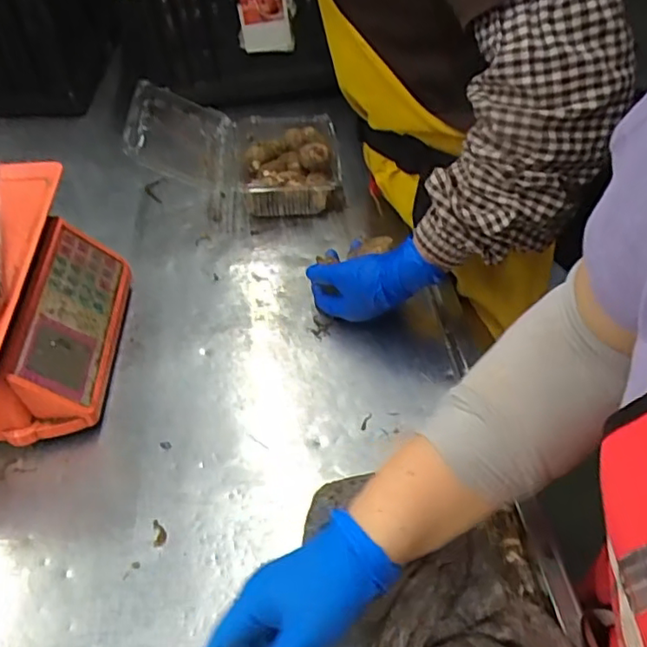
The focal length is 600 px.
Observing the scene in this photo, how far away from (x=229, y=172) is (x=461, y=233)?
0.40 metres

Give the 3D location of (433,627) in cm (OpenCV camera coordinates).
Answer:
(7.5, 20.9, 40.9)

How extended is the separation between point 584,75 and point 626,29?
0.05 metres

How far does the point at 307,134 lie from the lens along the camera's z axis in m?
0.81

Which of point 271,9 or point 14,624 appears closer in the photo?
point 14,624

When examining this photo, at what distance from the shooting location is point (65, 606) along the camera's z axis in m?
0.46

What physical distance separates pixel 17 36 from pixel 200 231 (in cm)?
41.0

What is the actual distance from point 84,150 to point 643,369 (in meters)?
0.83

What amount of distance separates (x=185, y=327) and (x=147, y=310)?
0.05 meters

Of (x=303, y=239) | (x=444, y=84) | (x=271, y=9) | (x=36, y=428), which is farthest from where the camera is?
(x=271, y=9)

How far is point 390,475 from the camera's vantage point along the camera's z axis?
1.250 ft

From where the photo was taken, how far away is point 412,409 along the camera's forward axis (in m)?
0.57

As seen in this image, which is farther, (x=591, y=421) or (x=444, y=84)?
(x=444, y=84)

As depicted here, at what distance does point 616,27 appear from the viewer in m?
0.45

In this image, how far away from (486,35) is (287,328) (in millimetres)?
337

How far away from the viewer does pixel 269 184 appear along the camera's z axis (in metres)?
0.76

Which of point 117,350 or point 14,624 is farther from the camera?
point 117,350

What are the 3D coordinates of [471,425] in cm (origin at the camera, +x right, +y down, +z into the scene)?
(9.5, 6.6, 38.3)

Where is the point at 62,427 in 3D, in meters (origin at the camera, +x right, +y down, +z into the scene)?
(-0.237, 0.094, 0.540)

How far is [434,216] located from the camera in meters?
0.54

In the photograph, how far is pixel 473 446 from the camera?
0.38 meters

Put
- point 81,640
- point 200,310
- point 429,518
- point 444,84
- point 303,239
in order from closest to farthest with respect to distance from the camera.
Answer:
1. point 429,518
2. point 81,640
3. point 444,84
4. point 200,310
5. point 303,239

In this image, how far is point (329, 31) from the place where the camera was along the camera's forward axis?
614 mm
